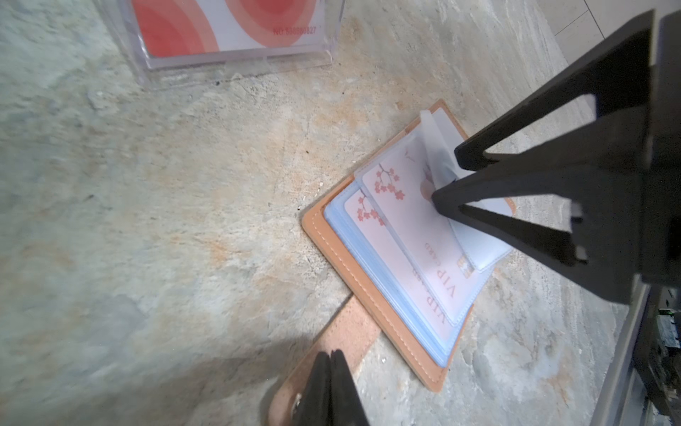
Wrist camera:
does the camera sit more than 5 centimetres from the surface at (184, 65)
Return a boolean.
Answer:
True
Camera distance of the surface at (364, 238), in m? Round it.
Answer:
0.12 metres, roughly.
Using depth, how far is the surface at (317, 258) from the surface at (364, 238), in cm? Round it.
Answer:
That's roughly 3 centimetres.
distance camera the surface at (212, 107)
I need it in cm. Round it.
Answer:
10 centimetres or so.
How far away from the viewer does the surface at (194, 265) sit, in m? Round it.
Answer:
That's 0.08 metres.
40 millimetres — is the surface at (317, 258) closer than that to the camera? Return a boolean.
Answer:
False
